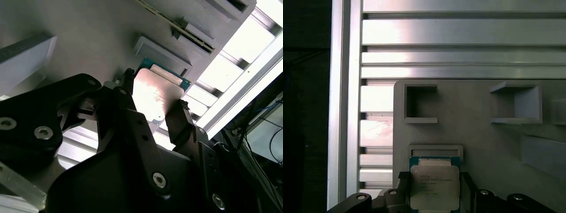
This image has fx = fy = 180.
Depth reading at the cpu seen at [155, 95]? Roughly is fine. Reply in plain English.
Seen from the camera, the cpu seen at [155, 95] lies at a depth of 14 centimeters.

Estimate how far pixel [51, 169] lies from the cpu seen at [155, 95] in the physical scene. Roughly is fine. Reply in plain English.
Taking depth into account, the cpu seen at [155, 95] and pixel [51, 169] are 10 centimeters apart.

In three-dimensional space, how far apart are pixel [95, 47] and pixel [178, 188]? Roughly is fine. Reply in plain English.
Taking depth into account, pixel [95, 47] and pixel [178, 188] are 15 centimeters apart.

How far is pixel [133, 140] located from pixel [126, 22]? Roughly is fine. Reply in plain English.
A straight line from pixel [133, 140] to pixel [126, 22] would be 12 centimeters long.

